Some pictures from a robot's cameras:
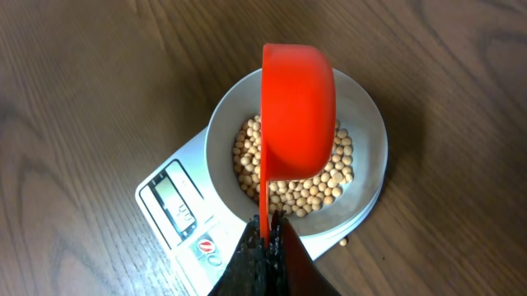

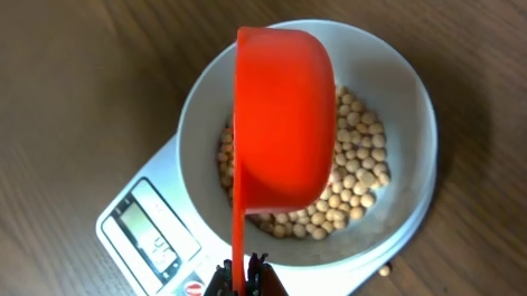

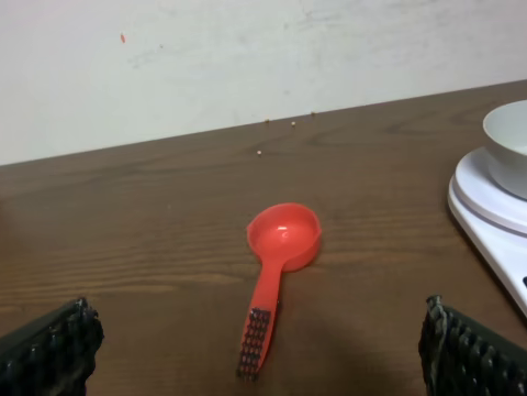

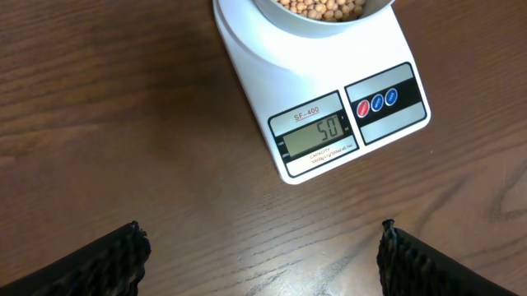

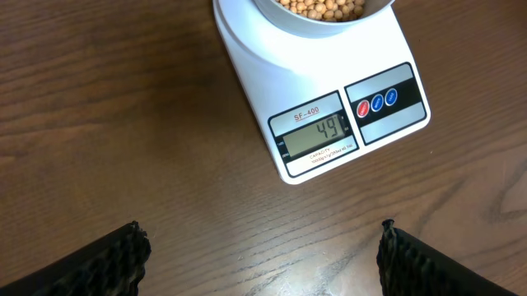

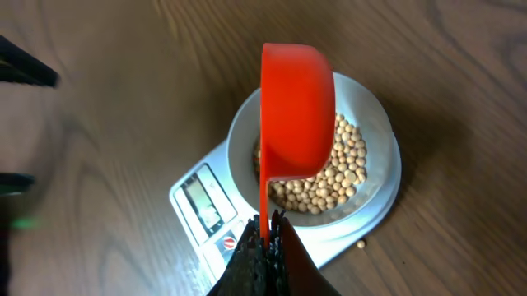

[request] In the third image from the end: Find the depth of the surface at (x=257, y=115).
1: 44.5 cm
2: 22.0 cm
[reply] 2
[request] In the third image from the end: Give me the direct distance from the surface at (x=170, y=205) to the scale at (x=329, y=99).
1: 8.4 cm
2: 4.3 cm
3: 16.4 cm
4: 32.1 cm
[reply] 3
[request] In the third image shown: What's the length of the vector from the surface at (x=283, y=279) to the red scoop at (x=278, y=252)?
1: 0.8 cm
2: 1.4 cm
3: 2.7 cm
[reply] 3
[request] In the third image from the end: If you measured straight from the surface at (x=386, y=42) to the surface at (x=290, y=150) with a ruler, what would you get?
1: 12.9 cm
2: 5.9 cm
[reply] 1
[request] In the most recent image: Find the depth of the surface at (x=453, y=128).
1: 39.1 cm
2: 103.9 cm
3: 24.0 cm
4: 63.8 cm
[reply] 3
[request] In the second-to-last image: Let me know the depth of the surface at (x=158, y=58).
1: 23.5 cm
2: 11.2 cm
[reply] 1
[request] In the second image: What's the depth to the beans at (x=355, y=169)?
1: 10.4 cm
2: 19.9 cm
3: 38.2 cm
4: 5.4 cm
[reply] 2
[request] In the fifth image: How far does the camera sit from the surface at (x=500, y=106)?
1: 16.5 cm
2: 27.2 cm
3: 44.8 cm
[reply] 2
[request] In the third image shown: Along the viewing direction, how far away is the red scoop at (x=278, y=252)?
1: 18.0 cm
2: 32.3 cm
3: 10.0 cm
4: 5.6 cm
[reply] 2
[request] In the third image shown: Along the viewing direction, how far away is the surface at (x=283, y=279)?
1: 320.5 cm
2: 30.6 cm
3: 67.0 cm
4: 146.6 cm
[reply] 2
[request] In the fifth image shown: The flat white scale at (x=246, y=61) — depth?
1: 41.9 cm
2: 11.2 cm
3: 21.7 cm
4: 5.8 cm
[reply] 3
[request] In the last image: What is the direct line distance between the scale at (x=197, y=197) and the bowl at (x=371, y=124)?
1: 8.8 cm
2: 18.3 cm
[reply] 2
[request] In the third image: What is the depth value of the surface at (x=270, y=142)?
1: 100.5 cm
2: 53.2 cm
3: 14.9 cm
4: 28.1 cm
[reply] 2
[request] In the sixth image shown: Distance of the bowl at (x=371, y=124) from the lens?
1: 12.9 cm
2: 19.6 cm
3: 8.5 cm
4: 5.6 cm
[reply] 2
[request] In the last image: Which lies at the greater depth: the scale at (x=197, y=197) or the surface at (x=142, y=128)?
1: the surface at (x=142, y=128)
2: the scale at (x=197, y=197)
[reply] 1
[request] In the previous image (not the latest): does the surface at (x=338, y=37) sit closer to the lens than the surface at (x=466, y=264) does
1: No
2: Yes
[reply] 2
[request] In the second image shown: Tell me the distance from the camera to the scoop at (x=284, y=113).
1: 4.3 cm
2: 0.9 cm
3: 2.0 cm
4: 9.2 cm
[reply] 4
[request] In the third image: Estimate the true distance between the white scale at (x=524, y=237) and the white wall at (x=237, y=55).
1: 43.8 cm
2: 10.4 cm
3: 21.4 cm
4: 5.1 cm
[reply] 1
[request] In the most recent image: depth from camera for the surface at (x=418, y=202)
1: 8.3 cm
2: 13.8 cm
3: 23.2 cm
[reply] 3
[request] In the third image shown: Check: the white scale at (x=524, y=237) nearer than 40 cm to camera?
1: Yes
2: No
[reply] 1
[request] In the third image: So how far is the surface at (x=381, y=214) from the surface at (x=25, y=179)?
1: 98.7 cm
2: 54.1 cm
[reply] 2
